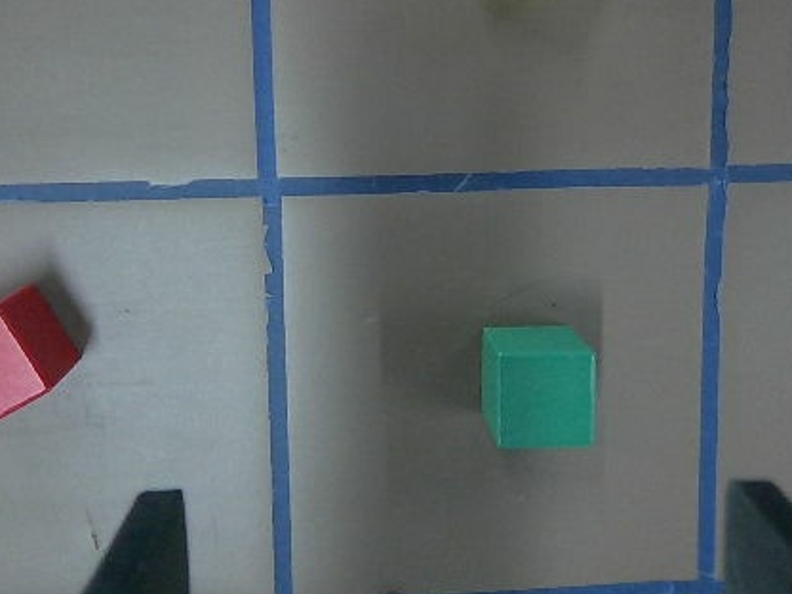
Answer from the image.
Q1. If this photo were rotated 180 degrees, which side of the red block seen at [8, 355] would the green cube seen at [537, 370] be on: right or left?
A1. left

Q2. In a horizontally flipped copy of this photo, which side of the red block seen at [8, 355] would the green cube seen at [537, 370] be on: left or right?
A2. left

